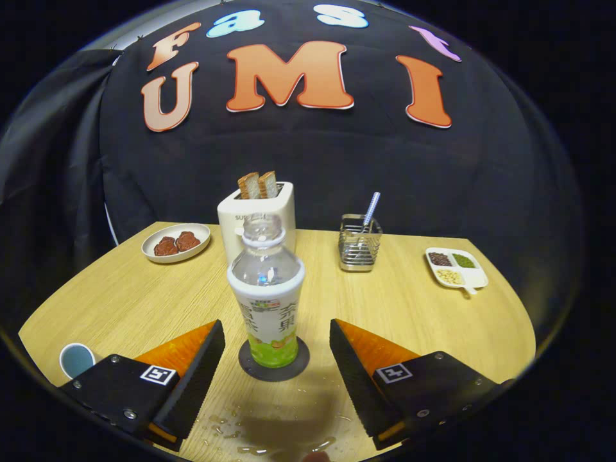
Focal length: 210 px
The surface at 135,193 or the surface at 154,264, which one's closer? That's the surface at 154,264.
Point to a coaster. Not visible? Then just say none. 273,371
